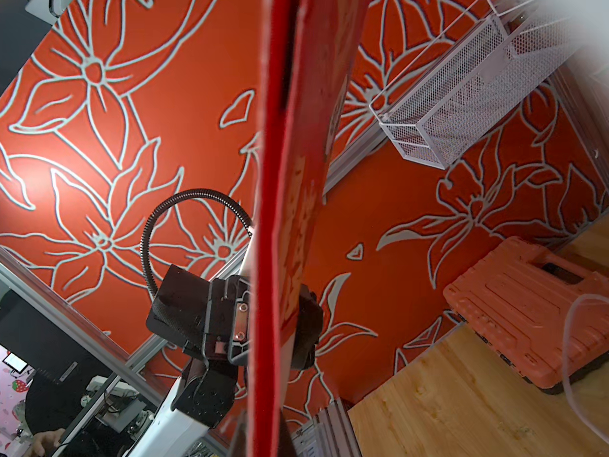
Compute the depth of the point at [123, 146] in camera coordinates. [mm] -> 586 mm
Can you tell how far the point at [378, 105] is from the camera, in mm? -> 655 mm
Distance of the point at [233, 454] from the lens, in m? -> 0.072 m
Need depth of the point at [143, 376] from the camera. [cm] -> 70.0 cm
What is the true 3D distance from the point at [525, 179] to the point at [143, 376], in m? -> 0.915 m
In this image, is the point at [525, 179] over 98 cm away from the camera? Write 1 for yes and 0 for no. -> 0
